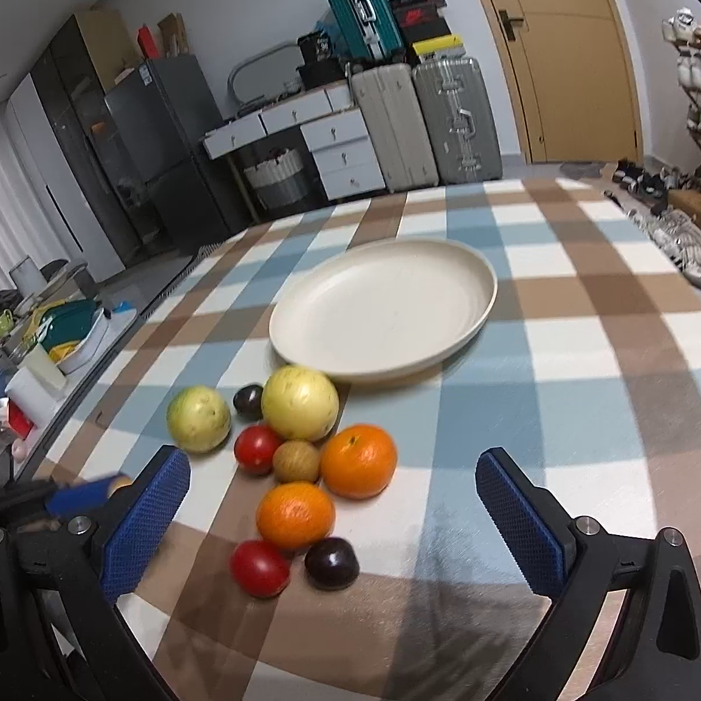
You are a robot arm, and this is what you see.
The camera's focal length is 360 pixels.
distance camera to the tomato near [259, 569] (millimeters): 147
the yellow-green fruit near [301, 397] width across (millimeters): 47
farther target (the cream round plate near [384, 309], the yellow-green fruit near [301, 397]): cream round plate
